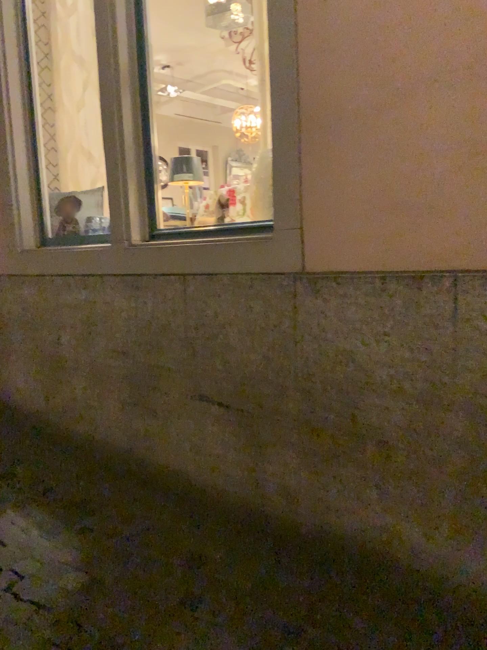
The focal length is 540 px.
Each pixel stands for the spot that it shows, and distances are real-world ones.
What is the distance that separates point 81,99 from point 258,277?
2.11m

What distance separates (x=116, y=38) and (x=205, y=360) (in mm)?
1722

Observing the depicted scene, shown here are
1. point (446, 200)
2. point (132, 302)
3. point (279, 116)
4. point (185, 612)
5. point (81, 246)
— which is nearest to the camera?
point (446, 200)

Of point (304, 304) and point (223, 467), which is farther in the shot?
point (223, 467)

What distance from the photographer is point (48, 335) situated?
10.9 ft

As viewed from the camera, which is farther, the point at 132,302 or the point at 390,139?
the point at 132,302

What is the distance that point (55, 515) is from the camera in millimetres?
2486

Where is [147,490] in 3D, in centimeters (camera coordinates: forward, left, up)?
(271, 48, -86)

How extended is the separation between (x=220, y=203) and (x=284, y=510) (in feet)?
4.75

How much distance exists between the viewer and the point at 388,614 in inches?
74.0

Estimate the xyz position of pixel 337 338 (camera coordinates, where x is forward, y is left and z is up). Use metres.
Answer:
(2.05, -0.36, -0.08)

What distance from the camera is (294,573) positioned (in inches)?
81.8

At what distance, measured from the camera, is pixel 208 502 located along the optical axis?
8.38 ft

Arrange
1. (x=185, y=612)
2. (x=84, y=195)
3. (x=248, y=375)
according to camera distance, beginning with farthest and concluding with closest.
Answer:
(x=84, y=195) > (x=248, y=375) > (x=185, y=612)

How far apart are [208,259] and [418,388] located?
1081 mm

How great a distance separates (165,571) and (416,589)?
37.2 inches

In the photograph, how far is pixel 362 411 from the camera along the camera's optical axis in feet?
6.58

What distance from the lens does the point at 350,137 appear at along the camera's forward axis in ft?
6.38

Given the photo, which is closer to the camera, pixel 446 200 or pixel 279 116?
pixel 446 200

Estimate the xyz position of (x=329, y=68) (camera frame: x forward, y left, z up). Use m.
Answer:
(1.96, -0.32, 0.91)

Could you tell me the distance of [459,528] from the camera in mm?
1822

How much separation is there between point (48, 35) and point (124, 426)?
2602mm

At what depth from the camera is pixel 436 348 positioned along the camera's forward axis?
181 centimetres
